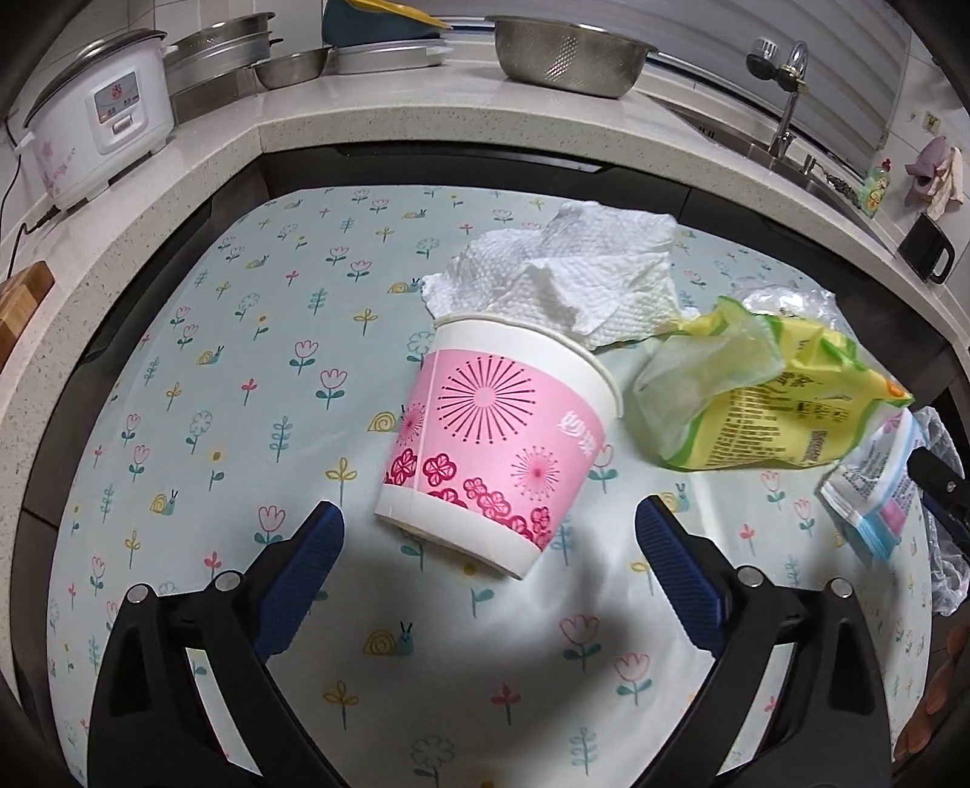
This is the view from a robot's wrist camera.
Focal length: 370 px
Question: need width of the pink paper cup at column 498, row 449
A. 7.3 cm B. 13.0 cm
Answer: A

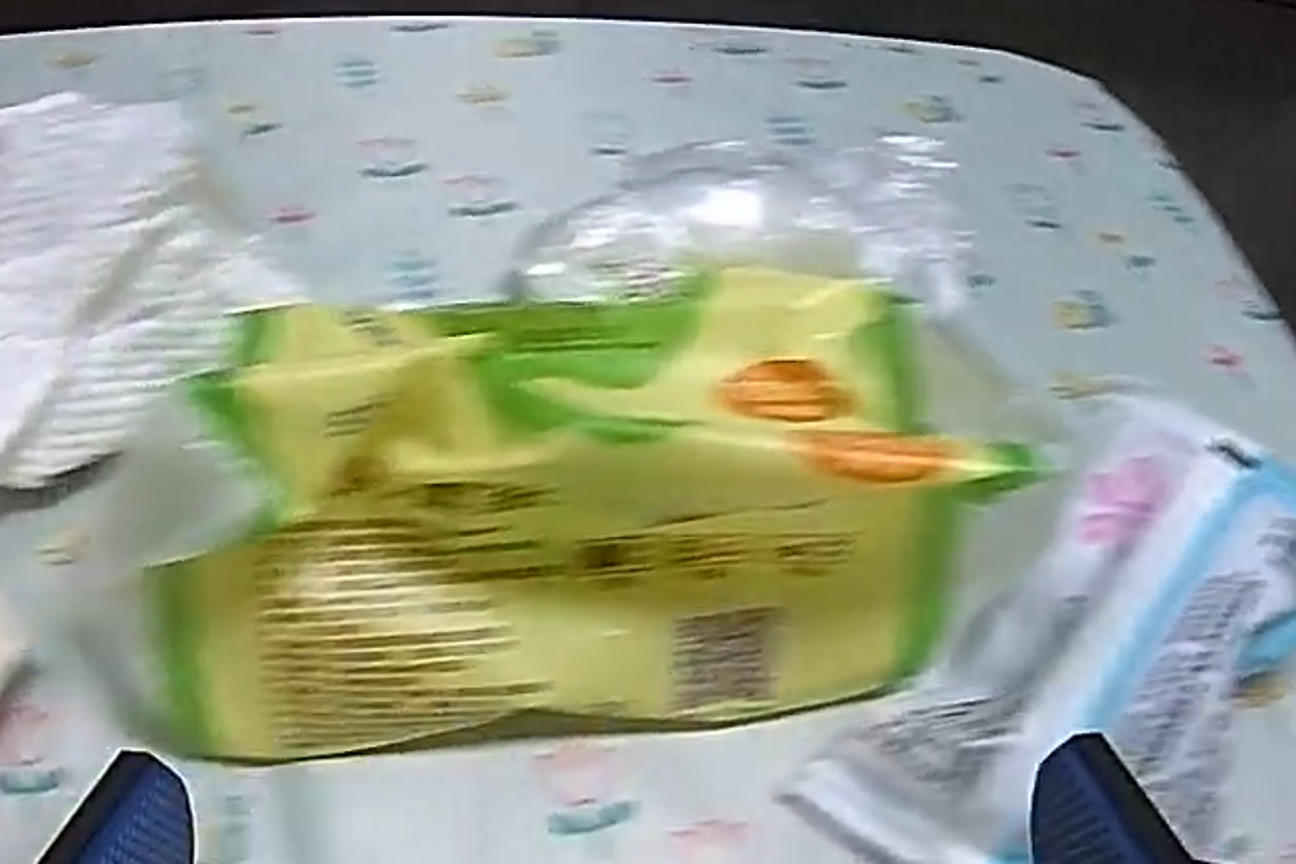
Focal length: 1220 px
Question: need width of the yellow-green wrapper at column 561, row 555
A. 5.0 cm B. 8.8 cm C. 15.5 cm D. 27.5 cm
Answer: B

